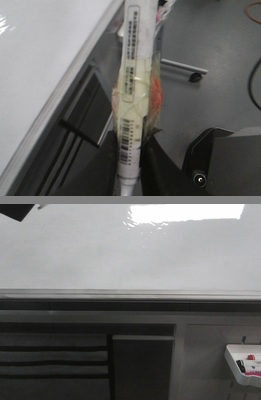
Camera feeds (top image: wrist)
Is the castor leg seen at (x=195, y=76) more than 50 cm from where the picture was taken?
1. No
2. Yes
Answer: 2
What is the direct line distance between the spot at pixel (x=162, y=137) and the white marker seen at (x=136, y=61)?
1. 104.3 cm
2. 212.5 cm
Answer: 1
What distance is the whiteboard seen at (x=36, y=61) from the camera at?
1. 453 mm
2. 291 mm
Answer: 2
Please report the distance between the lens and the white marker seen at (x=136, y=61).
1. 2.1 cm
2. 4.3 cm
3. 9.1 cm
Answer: 3
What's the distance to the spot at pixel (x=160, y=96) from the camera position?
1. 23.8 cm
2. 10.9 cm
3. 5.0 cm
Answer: 2
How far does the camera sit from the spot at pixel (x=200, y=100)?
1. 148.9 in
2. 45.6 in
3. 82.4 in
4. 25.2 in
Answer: 2
